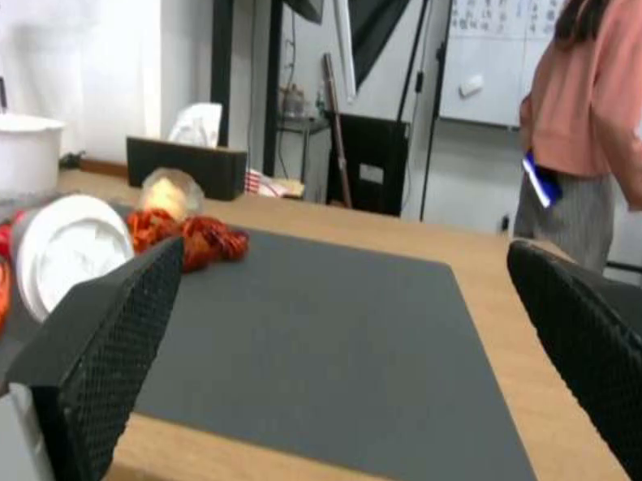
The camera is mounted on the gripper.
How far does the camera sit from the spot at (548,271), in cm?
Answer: 10.6 centimetres
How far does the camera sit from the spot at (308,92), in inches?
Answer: 111.1 inches
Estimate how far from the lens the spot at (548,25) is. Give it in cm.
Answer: 229.4 centimetres
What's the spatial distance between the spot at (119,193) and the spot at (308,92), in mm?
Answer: 2205 millimetres
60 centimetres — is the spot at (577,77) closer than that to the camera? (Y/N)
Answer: N
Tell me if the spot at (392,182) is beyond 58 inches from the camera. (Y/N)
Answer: Y
